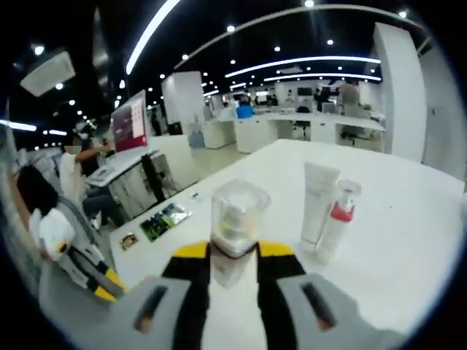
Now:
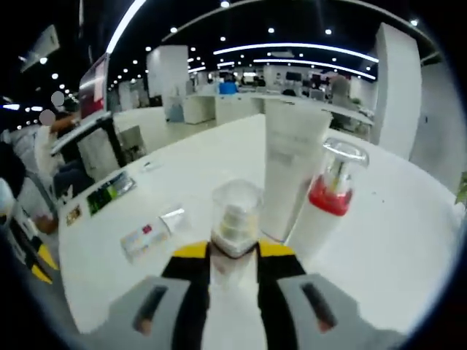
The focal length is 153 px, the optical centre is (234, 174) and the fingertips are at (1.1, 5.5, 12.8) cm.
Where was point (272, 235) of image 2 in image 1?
[310, 240]
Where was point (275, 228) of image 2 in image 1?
[312, 235]
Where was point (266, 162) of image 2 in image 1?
[306, 196]
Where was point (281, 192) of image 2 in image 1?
[315, 212]
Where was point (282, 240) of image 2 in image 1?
[315, 243]
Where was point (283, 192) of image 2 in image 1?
[316, 212]
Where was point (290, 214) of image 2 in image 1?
[321, 224]
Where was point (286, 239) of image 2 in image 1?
[318, 242]
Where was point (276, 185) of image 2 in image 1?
[313, 208]
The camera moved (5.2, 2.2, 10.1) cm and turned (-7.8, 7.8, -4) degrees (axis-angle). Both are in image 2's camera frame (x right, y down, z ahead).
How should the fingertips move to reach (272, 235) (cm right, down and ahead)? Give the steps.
Match in image 1: (310, 240)
Lens distortion: too large to triangulate
Depth ~ 17.2 cm
Right of the camera ~ 4.7 cm
Down from the camera ~ 7.6 cm
Offset = (right, down, depth) - fingertips = (4.7, 7.6, 17.2) - (1.1, 5.5, 12.8) = (3.6, 2.1, 4.4) cm
If I closed now, would that point be between the fingertips? no
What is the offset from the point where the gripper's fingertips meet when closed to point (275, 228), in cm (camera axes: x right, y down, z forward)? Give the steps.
Match in image 1: (312, 235)
Lens distortion: too large to triangulate
Depth ~ 16.3 cm
Right of the camera ~ 4.7 cm
Down from the camera ~ 6.3 cm
Offset = (right, down, depth) - fingertips = (4.7, 6.3, 16.3) - (1.1, 5.5, 12.8) = (3.6, 0.8, 3.5) cm
If I closed now, would that point be between the fingertips? no
